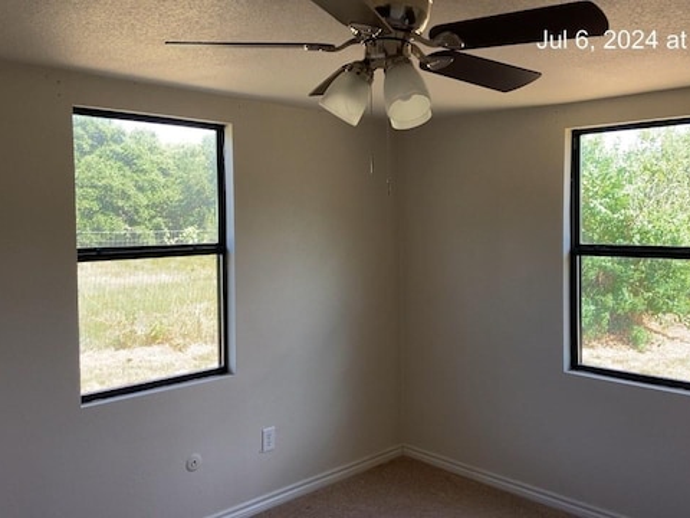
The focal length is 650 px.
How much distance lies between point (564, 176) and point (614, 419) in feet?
4.23

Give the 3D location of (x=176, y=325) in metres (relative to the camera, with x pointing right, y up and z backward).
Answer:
(-0.84, -0.33, -3.31)

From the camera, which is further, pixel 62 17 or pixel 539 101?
pixel 539 101

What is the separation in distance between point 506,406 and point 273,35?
252 cm

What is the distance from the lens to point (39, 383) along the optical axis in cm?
278

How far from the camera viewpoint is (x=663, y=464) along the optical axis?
10.0ft

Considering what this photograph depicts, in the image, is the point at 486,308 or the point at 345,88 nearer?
the point at 345,88

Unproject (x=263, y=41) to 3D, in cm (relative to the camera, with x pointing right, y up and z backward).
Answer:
(-27, 73, -219)

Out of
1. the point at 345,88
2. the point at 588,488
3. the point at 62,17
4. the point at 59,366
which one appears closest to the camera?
the point at 345,88

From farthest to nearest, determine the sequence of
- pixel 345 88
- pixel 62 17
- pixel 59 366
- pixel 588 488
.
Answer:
1. pixel 588 488
2. pixel 59 366
3. pixel 62 17
4. pixel 345 88

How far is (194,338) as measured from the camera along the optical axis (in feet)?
11.1

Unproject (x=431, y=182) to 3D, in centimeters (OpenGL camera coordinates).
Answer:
(55, 48, -404)

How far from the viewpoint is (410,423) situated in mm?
4266

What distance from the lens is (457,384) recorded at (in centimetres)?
397

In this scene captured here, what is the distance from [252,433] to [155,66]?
1929 mm

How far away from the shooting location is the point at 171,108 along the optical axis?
10.3 ft

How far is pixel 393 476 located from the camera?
396cm

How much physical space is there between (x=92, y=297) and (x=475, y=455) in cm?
235

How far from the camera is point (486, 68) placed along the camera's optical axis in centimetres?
176

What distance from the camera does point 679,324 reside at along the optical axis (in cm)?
305

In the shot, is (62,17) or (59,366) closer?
(62,17)

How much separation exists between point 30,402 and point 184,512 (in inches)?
38.1

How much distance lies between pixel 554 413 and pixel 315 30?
8.03ft
